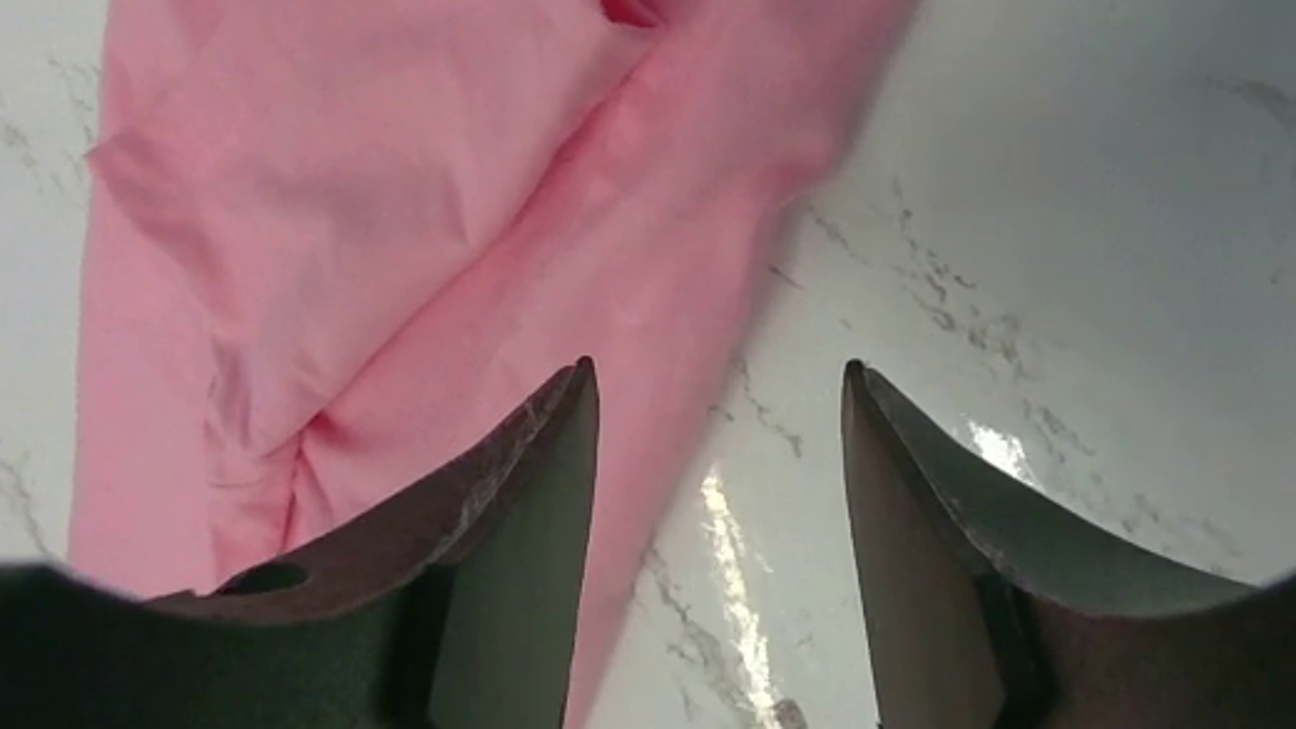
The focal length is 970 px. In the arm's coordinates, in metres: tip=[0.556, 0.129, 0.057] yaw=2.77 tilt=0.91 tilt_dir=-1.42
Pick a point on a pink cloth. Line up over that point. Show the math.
Pink cloth: at (439, 105)
Where the gripper would land: (834, 345)
Gap right in the image ~ -0.090 m
Gap up in the image ~ 0.047 m
Image right, in the arm's axes = (cos(yaw), sin(yaw)) = (cos(2.77), sin(2.77)) = (-0.932, 0.363)
Image up, in the arm's axes = (-sin(yaw), cos(yaw)) = (-0.363, -0.932)
Move = gap right * image right + gap up * image up = -0.090 * (-0.932, 0.363) + 0.047 * (-0.363, -0.932) = (0.067, -0.076) m
New position = tip + move = (0.556, 0.129) + (0.067, -0.076) = (0.623, 0.053) m
Distance to move = sqrt(0.067**2 + (-0.076)**2) = 0.101 m
Lined up before moving (within 0.02 m)? 0.101 >= 0.02, so no
